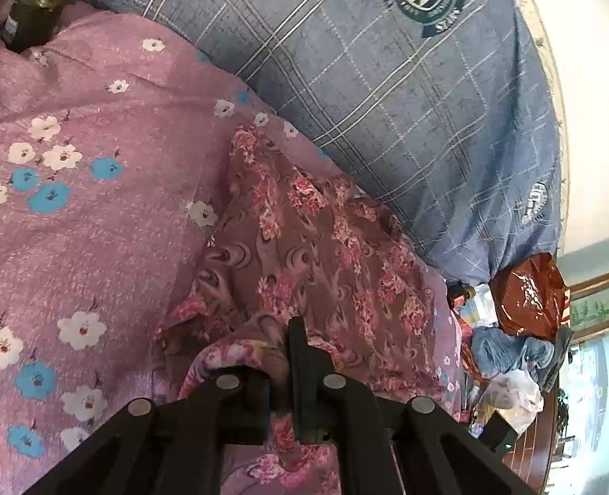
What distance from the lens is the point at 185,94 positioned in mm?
222

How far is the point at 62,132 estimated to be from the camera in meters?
0.132

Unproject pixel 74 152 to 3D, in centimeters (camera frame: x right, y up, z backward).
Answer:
(-15.6, 6.7, -13.9)

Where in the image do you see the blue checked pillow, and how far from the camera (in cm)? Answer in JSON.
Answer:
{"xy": [387, 86], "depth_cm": 30.4}

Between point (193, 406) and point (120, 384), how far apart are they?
115 millimetres

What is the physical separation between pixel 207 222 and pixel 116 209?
2.77 inches

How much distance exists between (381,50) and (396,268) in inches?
11.56

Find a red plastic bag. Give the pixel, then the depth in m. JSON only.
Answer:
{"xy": [526, 296], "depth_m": 0.608}

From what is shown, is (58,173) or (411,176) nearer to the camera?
(58,173)

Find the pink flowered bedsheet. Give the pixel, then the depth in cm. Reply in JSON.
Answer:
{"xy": [61, 236], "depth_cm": 12.6}

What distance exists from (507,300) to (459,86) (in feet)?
1.981

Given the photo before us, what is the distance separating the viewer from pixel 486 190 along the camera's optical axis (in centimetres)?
43.7

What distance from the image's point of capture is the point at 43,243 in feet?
0.379

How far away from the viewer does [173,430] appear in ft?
0.186

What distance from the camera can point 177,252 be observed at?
183 millimetres

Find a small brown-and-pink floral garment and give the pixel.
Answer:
(317, 245)

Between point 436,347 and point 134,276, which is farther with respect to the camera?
point 436,347

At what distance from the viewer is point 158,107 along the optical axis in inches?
7.77

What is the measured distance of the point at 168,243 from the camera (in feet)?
0.588

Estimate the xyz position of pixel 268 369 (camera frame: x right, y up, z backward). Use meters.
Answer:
(-0.011, -0.039, -0.085)

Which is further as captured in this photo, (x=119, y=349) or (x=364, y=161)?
(x=364, y=161)
